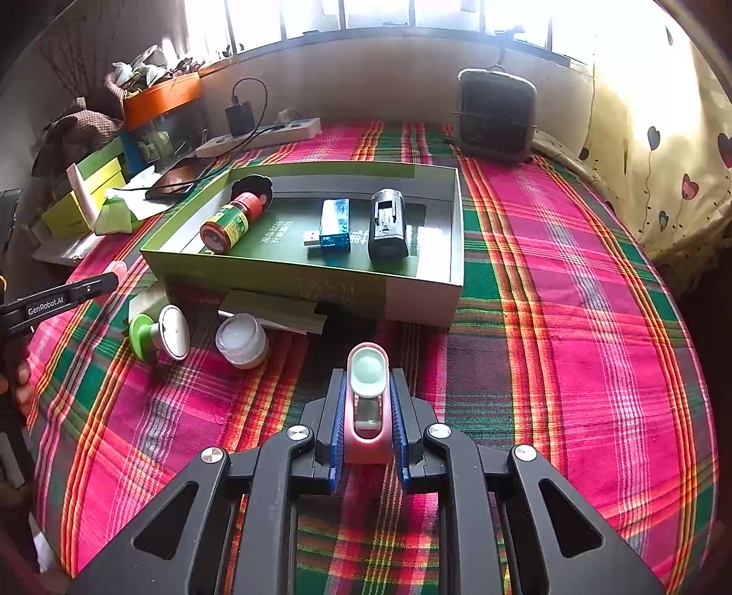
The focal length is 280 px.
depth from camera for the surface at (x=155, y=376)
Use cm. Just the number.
14.3
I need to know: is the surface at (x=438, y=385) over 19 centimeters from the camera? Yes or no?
No
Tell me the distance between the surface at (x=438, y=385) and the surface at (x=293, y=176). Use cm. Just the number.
23.5
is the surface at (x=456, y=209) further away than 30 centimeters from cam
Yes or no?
No
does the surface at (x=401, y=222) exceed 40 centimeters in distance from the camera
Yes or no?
No
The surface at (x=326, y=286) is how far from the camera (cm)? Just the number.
15.0
